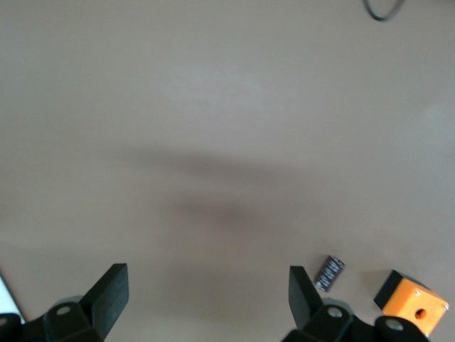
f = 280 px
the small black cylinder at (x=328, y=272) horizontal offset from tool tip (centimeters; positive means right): 19.8
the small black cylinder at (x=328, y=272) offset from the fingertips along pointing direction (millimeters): 323
